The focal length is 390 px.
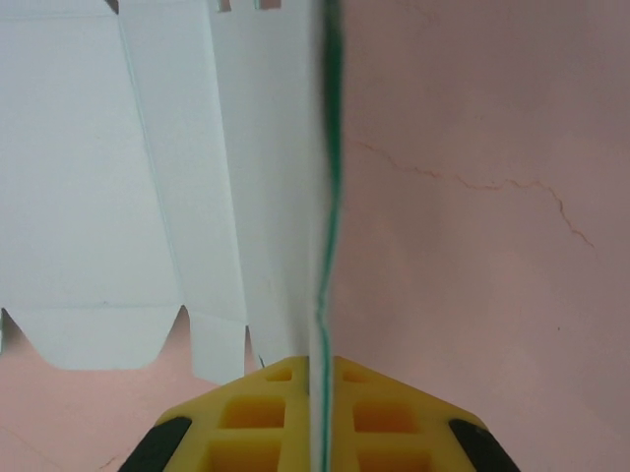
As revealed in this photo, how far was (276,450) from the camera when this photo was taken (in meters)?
0.058

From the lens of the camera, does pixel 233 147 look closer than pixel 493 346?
Yes

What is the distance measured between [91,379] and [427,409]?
0.247 meters

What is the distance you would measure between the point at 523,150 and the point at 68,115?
0.261 metres

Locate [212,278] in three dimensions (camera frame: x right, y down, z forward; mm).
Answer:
(-61, 26, 234)

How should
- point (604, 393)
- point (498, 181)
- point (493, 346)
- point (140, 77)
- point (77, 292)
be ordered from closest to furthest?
point (140, 77), point (77, 292), point (498, 181), point (493, 346), point (604, 393)

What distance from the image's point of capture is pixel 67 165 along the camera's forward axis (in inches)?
7.95

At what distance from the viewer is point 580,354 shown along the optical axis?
0.998ft

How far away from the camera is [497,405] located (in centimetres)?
30.8

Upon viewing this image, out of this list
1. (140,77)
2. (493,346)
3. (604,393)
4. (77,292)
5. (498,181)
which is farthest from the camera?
(604,393)

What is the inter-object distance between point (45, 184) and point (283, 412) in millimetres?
198

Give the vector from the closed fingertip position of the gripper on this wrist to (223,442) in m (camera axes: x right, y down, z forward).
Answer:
(-0.015, -0.002, -0.035)

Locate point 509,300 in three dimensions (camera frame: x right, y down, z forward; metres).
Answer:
(0.141, 0.046, 0.276)

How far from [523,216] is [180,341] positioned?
23.9 cm

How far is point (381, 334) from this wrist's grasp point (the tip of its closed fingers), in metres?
0.183

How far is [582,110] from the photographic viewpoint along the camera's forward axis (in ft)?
0.786

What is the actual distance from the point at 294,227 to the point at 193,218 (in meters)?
0.060

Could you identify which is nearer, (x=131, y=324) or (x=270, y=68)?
(x=270, y=68)

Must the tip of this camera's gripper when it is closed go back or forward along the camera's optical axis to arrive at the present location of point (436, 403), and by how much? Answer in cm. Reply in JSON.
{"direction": "back", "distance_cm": 2.6}

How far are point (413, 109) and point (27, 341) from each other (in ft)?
0.875

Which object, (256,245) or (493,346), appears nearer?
(256,245)

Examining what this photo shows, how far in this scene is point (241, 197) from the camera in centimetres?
22.1

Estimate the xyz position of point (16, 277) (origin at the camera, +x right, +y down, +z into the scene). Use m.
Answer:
(-0.167, 0.023, 0.215)

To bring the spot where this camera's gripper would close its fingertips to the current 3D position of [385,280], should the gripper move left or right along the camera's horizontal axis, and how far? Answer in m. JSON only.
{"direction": "right", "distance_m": 0.046}

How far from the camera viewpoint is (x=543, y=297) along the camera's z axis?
0.921ft

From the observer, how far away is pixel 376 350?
0.271 m

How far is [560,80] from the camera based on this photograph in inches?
9.10
